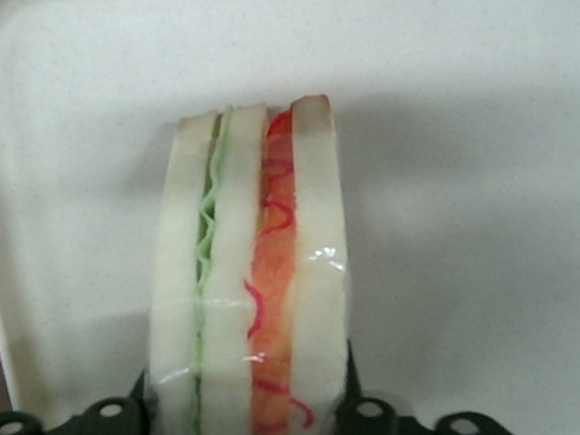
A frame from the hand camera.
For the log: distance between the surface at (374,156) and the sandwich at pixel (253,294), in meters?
0.083 m
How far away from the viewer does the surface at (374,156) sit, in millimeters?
178 mm
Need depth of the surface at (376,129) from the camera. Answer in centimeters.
17.5 cm
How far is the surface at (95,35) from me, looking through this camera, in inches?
6.4 in
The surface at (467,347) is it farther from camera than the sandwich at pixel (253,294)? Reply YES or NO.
YES
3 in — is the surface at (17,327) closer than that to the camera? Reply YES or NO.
NO
